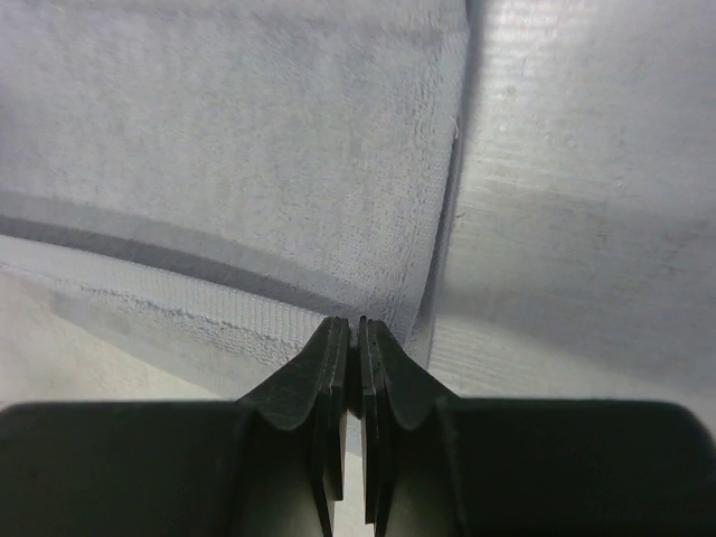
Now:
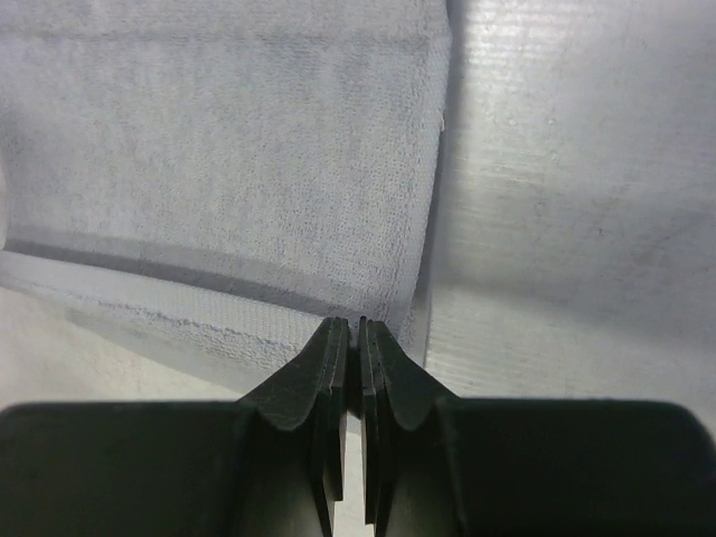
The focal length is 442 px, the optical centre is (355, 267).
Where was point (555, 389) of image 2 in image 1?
hidden
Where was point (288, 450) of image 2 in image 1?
on the gripper
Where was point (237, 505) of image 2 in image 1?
on the gripper
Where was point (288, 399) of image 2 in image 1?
on the gripper
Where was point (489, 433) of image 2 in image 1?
on the gripper
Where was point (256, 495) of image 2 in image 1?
on the gripper
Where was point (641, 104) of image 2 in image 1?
out of view
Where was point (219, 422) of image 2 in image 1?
on the gripper
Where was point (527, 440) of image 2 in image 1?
on the gripper
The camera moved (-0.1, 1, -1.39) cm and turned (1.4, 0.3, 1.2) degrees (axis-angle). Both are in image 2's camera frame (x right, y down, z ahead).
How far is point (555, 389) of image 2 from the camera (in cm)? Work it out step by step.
In image 1: hidden, so can't triangulate
Depth by eye ≈ 17.5 cm
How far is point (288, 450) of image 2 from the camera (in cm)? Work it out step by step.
In image 1: it moves with the camera, so can't triangulate
Depth by eye ≈ 4.3 cm
